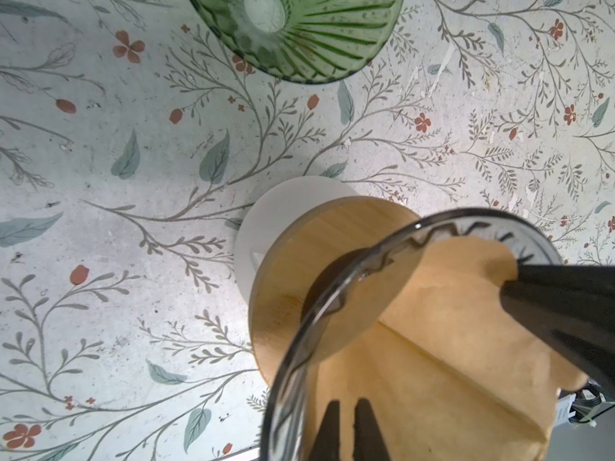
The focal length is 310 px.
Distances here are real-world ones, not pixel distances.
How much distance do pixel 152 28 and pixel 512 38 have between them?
26.8cm

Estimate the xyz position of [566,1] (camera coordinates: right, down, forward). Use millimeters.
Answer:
(231, -192, 256)

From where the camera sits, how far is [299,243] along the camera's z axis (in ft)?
0.412

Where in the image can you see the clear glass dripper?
(275, 409)

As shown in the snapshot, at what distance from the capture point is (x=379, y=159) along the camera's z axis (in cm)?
23.5

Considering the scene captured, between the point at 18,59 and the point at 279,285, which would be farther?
the point at 18,59

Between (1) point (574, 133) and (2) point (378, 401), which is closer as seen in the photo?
(2) point (378, 401)

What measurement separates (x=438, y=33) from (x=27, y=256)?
292 millimetres

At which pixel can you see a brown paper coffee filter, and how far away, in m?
[431, 371], 0.127 m

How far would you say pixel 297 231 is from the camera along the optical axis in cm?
12.6

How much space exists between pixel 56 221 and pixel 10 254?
26 millimetres

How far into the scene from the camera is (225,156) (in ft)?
0.671

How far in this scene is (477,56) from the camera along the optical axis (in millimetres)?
242

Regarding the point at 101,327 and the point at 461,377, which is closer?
the point at 461,377

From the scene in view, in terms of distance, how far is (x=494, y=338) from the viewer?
0.114 meters

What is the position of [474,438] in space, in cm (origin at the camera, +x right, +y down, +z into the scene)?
(6.5, 7.6, 11.2)

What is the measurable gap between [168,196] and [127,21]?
85 mm

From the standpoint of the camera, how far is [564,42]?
265 mm

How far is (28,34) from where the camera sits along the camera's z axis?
0.170 metres
